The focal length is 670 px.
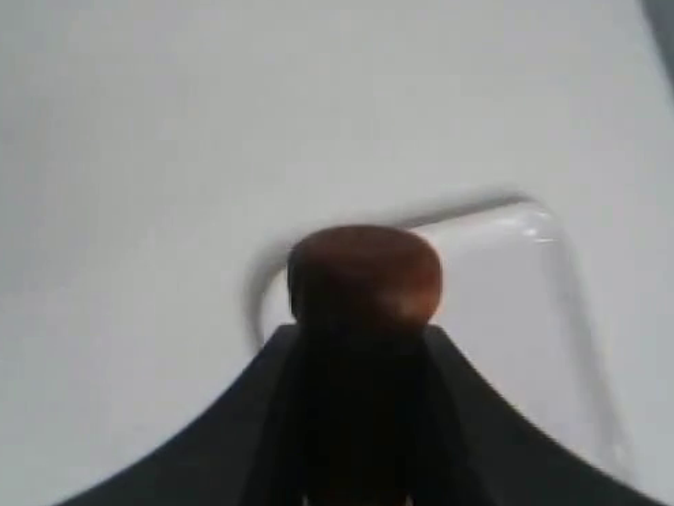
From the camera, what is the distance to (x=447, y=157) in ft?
1.225

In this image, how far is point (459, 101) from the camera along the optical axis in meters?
0.382

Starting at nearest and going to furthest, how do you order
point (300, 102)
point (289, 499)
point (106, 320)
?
point (289, 499), point (106, 320), point (300, 102)

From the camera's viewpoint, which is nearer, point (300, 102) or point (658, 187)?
point (300, 102)

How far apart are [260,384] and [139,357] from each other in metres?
0.213

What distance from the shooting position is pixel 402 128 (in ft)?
1.191

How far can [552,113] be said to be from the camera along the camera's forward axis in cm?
41.0

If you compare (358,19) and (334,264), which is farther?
(358,19)

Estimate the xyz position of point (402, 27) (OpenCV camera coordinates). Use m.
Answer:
(0.037, -0.126, 0.370)

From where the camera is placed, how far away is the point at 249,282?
316mm

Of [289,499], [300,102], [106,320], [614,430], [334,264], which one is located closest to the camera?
[289,499]

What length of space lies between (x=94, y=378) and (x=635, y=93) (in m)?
0.374

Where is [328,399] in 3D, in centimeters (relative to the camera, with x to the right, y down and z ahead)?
(-0.1, 1.9, 9.0)

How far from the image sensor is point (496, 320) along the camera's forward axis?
0.373m

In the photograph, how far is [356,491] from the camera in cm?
10.9

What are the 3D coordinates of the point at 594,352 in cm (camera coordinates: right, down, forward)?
(15.1, 5.9, 39.7)

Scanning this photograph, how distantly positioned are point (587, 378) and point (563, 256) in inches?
2.84

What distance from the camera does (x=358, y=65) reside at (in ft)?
1.166

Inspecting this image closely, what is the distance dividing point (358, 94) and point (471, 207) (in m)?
0.090

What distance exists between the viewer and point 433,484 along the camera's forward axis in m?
0.068

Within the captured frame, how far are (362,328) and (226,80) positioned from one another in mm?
244

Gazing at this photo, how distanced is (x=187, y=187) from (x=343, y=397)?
0.235m
